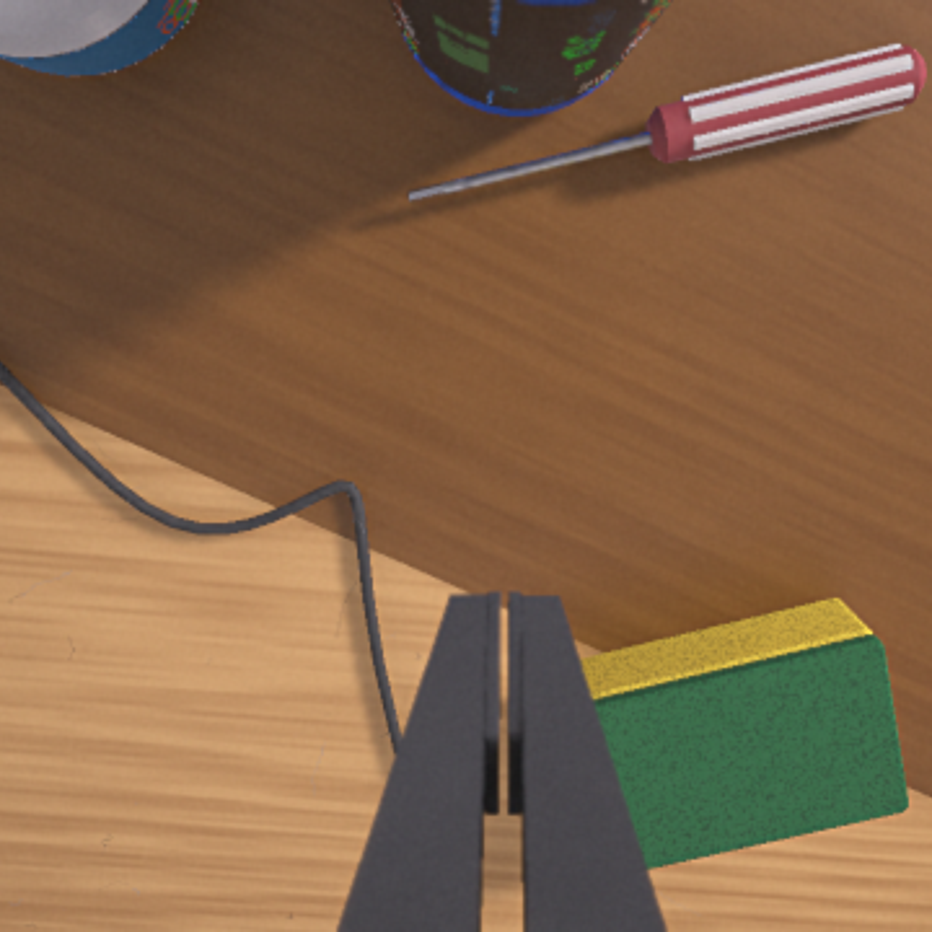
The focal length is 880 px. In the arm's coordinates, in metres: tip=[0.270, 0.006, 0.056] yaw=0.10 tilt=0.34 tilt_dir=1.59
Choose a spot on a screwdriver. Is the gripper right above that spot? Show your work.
Screwdriver: at (746, 115)
Spot straight below the gripper: (493, 429)
Gap right in the picture ≈ 0.066 m
Gap up in the picture ≈ 0.089 m
Picture right, in the arm's axes = (cos(yaw), sin(yaw)) = (cos(0.10), sin(0.10)) = (0.995, 0.100)
Picture up, in the arm's axes = (-sin(yaw), cos(yaw)) = (-0.100, 0.995)
Move = gap right · picture right + gap up · picture up = 0.066 · (0.995, 0.100) + 0.089 · (-0.100, 0.995) = (0.057, 0.095) m
New position = tip + move = (0.270, 0.006) + (0.057, 0.095) = (0.327, 0.101) m
Length of the move = √(0.057² + 0.095²) = 0.111 m
Lined up (within 0.02 m)? 0.111 ≥ 0.02, so no
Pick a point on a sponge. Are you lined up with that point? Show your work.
Sponge: at (752, 731)
Spot straight below the gripper: (493, 429)
Gap right in the picture ≈ 0.076 m
Gap up in the picture ≈ -0.084 m
Picture right, in the arm's axes = (cos(yaw), sin(yaw)) = (cos(0.10), sin(0.10)) = (0.995, 0.100)
Picture up, in the arm's axes = (-sin(yaw), cos(yaw)) = (-0.100, 0.995)
Move = gap right · picture right + gap up · picture up = 0.076 · (0.995, 0.100) + (-0.084) · (-0.100, 0.995) = (0.084, -0.076) m
New position = tip + move = (0.270, 0.006) + (0.084, -0.076) = (0.354, -0.070) m
Length of the move = √(0.084² + (-0.076)²) = 0.113 m
Lined up (within 0.02 m)? 0.113 ≥ 0.02, so no
